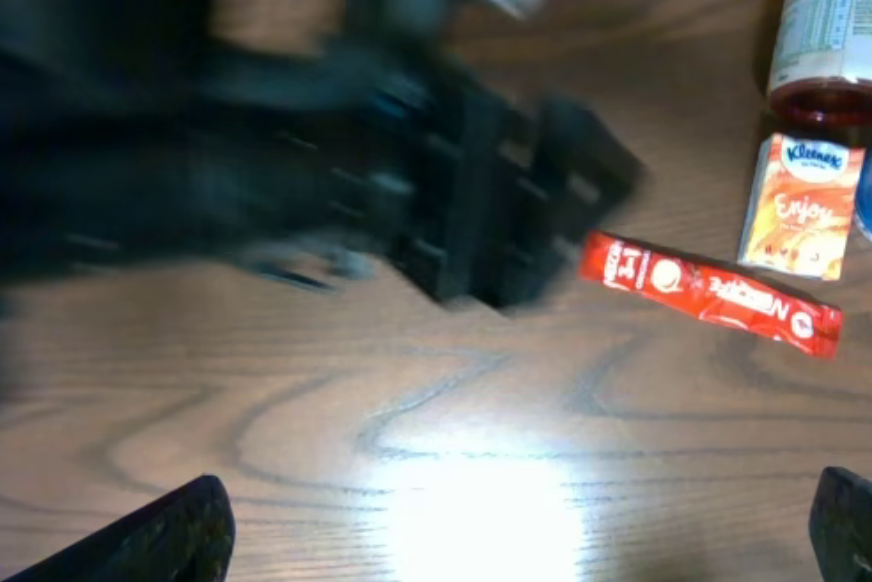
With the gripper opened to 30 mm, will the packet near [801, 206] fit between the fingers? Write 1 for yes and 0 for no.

0

